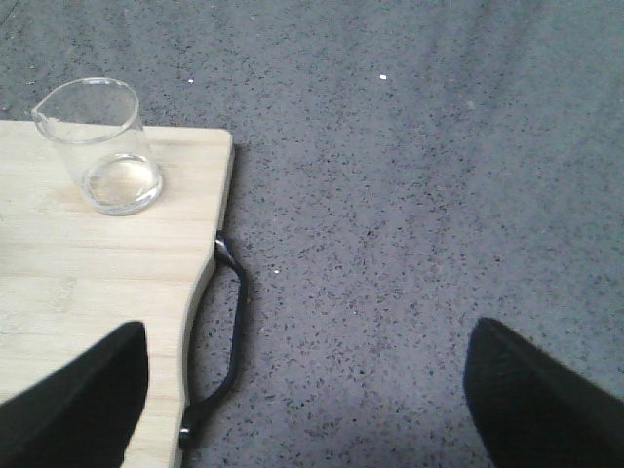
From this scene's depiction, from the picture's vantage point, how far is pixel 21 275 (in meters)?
0.245

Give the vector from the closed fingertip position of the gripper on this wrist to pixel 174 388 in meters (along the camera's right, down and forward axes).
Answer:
(-0.063, 0.041, 0.095)

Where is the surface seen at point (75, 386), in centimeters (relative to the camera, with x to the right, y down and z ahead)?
(-4.1, 2.8, 8.3)

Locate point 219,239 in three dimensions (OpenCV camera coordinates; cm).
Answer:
(-5.4, 0.9, 26.7)

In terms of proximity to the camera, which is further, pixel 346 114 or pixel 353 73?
pixel 353 73

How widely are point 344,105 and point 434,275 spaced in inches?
6.12

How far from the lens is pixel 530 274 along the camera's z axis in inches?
10.85

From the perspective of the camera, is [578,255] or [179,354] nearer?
[179,354]

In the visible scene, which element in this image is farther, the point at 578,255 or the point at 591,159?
the point at 591,159

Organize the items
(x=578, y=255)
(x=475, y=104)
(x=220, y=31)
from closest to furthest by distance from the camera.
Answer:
(x=578, y=255), (x=475, y=104), (x=220, y=31)

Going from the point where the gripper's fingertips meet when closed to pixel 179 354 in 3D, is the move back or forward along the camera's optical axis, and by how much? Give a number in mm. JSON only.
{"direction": "forward", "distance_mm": 105}

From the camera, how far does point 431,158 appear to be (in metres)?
0.330

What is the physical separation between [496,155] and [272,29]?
0.223 m

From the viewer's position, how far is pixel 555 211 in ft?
1.002

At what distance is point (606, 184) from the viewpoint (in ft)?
1.052

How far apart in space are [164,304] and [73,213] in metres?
0.084

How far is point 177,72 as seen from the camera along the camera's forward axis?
380mm

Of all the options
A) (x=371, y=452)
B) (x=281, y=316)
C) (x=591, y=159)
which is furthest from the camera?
(x=591, y=159)

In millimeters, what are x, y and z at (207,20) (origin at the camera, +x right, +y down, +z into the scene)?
(-97, -180, 427)

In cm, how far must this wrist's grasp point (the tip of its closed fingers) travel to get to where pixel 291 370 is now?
12.7

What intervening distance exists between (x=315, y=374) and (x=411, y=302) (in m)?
0.067

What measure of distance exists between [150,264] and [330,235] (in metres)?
0.103

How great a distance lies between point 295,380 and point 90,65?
0.993ft

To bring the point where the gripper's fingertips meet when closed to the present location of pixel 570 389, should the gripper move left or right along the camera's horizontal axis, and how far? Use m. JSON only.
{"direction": "right", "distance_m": 0.043}

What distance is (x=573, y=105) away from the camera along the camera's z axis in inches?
14.58

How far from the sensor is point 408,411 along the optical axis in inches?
8.93

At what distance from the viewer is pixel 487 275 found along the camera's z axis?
0.899 ft
